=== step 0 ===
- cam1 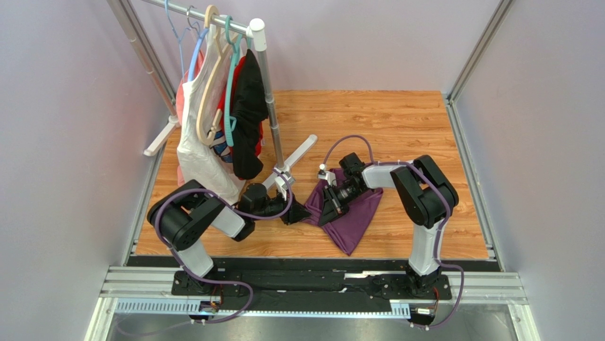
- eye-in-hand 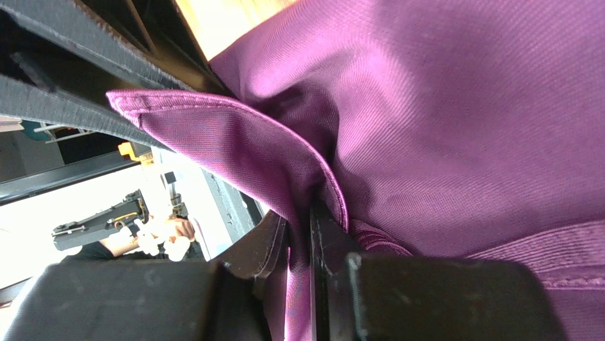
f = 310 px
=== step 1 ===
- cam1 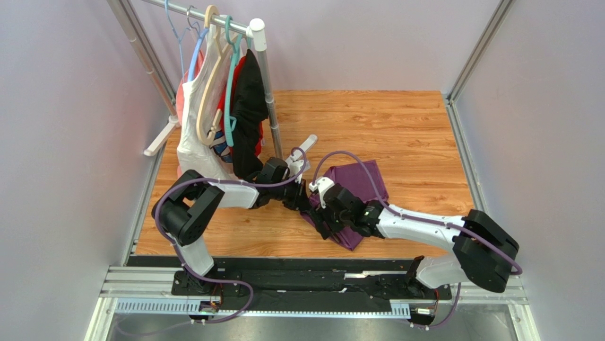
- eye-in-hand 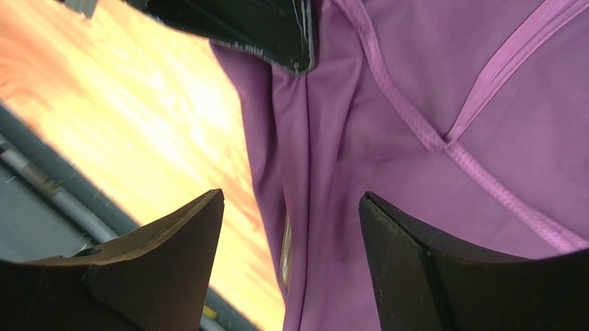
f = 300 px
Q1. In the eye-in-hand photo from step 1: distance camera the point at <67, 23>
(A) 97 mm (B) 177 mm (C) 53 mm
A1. (B) 177 mm

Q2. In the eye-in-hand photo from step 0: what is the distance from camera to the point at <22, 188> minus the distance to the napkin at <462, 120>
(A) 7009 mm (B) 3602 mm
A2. (B) 3602 mm

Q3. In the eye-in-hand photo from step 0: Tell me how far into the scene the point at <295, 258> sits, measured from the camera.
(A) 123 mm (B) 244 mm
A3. (A) 123 mm

